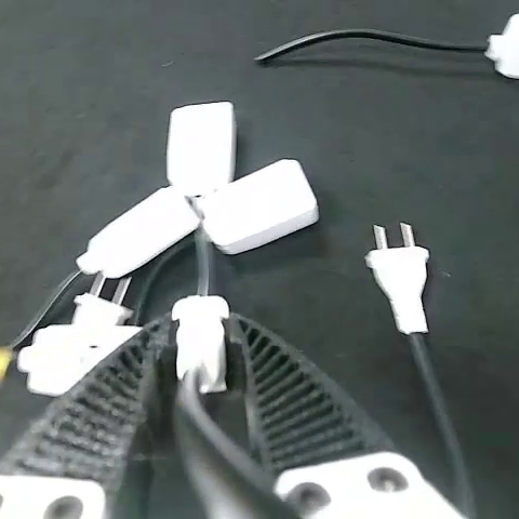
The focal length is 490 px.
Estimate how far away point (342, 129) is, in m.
0.258
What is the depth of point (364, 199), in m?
0.241
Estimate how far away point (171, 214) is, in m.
0.227
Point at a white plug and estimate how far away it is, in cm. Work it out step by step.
Pixel: (200, 148)
Opposite edges: (167, 149), (235, 149)
Size in the image = 235 − 167 = 68 px
Physical size ≈ 3.3 cm
Depth = focal length × physical size ÷ size in the image = 490 × 3.3 ÷ 68 = 23.8 cm
